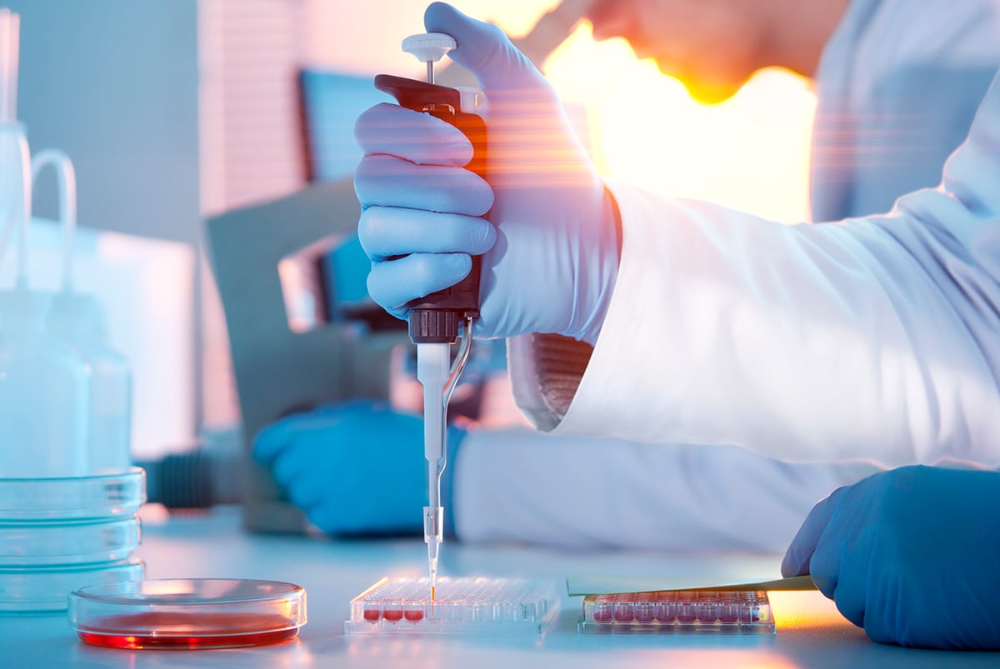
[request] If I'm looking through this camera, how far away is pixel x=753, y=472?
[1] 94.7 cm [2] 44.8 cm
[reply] [1] 94.7 cm
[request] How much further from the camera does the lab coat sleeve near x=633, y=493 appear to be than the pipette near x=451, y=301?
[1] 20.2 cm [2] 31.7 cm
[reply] [2] 31.7 cm
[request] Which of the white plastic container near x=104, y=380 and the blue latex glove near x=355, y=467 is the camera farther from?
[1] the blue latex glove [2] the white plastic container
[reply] [1] the blue latex glove
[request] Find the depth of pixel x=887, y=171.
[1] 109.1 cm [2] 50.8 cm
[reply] [1] 109.1 cm
